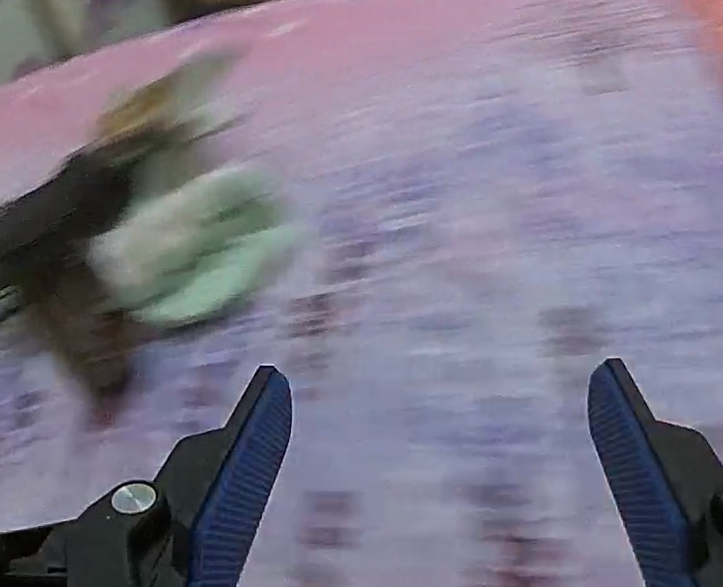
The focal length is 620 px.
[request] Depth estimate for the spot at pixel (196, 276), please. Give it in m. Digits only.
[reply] 0.244
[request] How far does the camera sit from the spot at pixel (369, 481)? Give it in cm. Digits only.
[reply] 18.9
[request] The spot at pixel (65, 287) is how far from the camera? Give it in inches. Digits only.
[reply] 10.3
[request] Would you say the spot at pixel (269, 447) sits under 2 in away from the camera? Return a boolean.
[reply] False
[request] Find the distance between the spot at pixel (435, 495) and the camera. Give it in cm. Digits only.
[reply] 18.0
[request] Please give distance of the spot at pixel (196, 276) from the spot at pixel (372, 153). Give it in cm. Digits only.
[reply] 10.4
